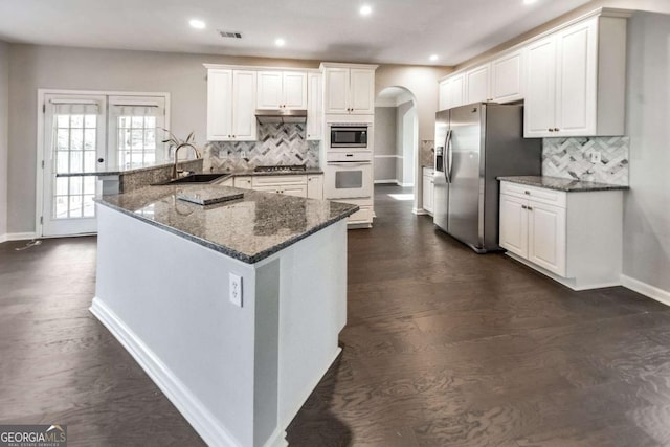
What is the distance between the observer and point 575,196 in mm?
3291

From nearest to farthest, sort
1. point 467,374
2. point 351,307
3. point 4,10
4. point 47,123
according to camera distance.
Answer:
point 467,374 → point 351,307 → point 4,10 → point 47,123

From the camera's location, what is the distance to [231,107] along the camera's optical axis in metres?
5.48

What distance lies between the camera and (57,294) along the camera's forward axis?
10.5ft

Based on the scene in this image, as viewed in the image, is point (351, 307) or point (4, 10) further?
point (4, 10)

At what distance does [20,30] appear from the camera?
4.55 meters

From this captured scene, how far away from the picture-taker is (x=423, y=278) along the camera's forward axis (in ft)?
11.9

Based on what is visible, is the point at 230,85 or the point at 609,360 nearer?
the point at 609,360

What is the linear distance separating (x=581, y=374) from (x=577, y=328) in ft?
2.14

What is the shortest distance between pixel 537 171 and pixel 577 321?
7.43 feet

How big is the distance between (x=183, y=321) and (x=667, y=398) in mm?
2368

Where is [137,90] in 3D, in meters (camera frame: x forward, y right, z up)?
(5.46, -2.86, 1.93)

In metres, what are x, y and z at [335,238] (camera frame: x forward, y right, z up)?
(2.10, 0.00, -0.08)

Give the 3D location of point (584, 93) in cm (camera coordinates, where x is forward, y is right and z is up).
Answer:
(336, 222, 116)

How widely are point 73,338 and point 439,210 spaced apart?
4589 millimetres

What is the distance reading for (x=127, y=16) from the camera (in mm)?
4086

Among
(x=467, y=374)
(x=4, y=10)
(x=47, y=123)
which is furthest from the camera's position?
(x=47, y=123)

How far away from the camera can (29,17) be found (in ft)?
13.5

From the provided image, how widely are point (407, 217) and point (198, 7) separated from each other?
447cm

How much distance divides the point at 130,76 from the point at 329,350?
5239 millimetres

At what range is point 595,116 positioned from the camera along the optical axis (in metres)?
3.27

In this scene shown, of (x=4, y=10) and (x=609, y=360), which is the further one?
(x=4, y=10)

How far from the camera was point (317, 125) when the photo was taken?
575 centimetres
